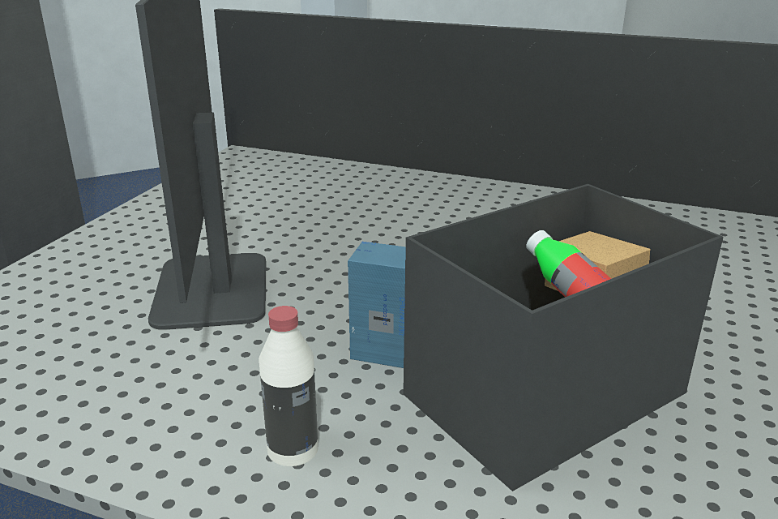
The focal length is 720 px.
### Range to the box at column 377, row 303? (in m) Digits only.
0.924

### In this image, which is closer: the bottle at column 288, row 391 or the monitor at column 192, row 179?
bottle

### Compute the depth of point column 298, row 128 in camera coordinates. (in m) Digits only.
1.715

